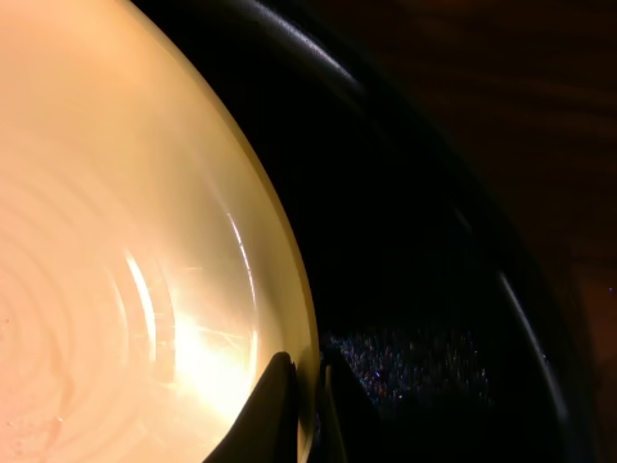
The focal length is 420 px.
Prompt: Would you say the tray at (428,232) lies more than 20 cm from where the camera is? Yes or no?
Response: No

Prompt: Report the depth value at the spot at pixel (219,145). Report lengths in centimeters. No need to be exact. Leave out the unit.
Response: 10

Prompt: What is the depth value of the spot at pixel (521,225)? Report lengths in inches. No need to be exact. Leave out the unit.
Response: 4

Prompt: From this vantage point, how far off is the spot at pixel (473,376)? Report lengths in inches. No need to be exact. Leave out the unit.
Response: 4

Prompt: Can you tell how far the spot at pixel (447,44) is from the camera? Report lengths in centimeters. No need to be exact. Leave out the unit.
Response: 9

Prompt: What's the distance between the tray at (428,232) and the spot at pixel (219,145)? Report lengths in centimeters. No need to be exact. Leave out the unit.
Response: 5

